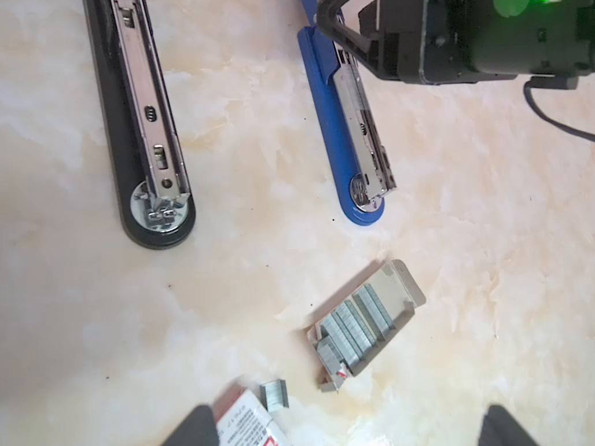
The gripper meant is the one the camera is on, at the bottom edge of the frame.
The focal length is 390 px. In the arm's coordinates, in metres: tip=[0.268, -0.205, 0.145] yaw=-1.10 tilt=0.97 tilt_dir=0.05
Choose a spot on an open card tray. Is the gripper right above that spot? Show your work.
Open card tray: at (403, 283)
Where the gripper would land: (205, 402)
Error right in the picture ≈ 0.133 m
Error up in the picture ≈ 0.072 m
Picture right, in the arm's axes = (cos(yaw), sin(yaw)) = (cos(-1.10), sin(-1.10)) = (0.454, -0.891)
Picture up, in the arm's axes = (-sin(yaw), cos(yaw)) = (0.891, 0.454)
Move = error right · picture right + error up · picture up = 0.133 · (0.454, -0.891) + 0.072 · (0.891, 0.454) = (0.125, -0.086) m
Goal = tip + move = (0.268, -0.205) + (0.125, -0.086) = (0.393, -0.291) m
Distance to move = √(0.125² + (-0.086)²) = 0.152 m
Lined up (within 0.02 m)? 0.152 ≥ 0.02, so no
